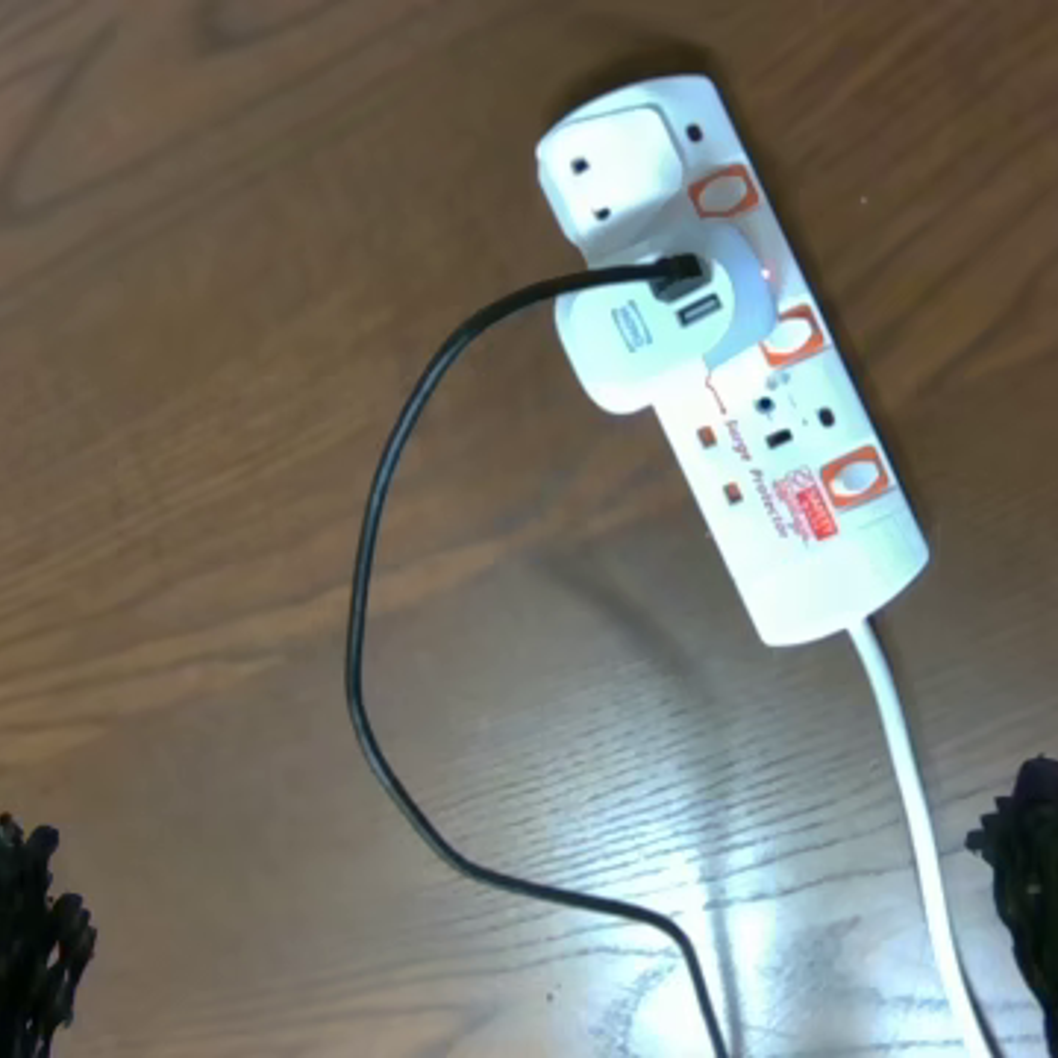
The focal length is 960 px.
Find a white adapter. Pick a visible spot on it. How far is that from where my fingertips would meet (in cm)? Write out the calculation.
Where the fingertips would meet: at (482, 875), depth ≈ 9.5 cm
White adapter: at (648, 171), depth ≈ 32.9 cm
Ahead = object depth − fingertip depth = 32.9 − 9.5 = 23.4 cm
Right of the fingertips ≈ 5.7 cm
Down from the fingertips ≈ -15.7 cm
Straight-line distance = √(ahead² + right² + down²) = √(23.4² + 5.7² + (-15.7)²) = 28.7 cm
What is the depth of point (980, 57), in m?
0.324
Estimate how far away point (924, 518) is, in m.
0.349
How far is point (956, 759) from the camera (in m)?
0.357
